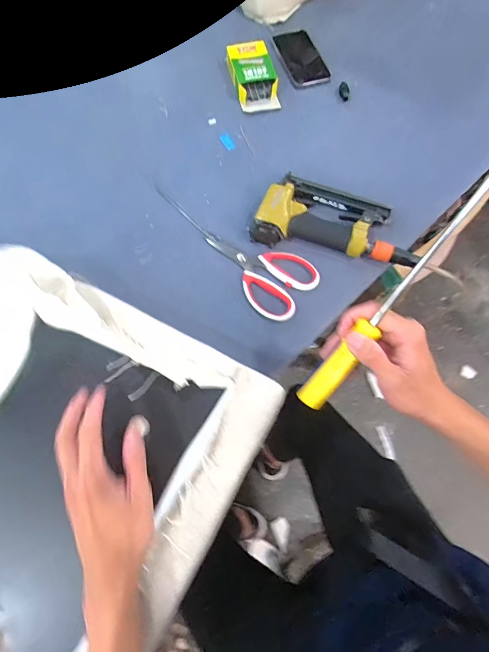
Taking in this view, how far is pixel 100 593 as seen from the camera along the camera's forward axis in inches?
11.70

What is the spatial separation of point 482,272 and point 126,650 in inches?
64.23

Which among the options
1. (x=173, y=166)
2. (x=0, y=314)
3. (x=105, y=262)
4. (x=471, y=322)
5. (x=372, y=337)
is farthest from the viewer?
(x=471, y=322)

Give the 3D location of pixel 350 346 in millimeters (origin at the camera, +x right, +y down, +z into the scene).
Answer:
(102, 20, 344)

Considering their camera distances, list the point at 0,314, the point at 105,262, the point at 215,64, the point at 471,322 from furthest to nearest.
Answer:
the point at 471,322 > the point at 215,64 > the point at 105,262 > the point at 0,314

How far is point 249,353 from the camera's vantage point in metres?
0.50

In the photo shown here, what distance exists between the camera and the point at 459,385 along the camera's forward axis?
4.140 feet

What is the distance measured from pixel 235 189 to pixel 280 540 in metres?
1.00

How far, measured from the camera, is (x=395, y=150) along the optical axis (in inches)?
26.67

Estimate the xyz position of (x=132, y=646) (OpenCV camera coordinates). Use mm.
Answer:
(-91, 262, 290)

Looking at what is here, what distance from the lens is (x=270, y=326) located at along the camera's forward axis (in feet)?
1.66

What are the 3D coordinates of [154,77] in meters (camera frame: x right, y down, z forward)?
(-0.180, -0.497, 0.710)

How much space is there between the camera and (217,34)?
85.8cm

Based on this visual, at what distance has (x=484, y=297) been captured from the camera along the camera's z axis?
1.47 m

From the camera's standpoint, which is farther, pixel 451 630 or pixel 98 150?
pixel 98 150

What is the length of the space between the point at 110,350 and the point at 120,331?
2.6cm

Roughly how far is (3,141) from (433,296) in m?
1.37

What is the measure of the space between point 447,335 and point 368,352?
1.23 m

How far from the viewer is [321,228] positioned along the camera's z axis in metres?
0.57

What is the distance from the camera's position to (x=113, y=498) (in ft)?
1.04

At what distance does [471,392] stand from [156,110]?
1297 mm

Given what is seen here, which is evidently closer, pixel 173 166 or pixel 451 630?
pixel 451 630

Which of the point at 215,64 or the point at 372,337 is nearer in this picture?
the point at 372,337
